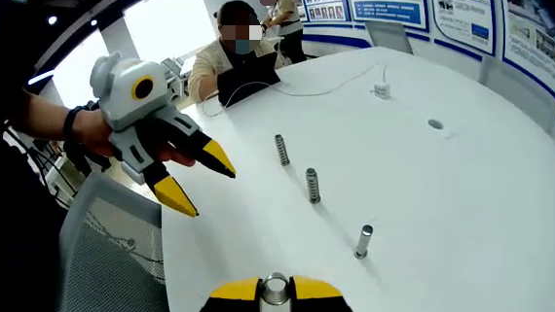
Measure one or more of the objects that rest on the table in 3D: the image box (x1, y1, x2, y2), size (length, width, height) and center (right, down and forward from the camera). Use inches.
1. metal pin: [354, 225, 373, 260], [0.5, 0.4, 2.3], [3.6, 3.6, 7.5] in
2. metal pin: [306, 168, 321, 203], [0.6, 0.4, 2.2], [1.9, 1.7, 10.6] in

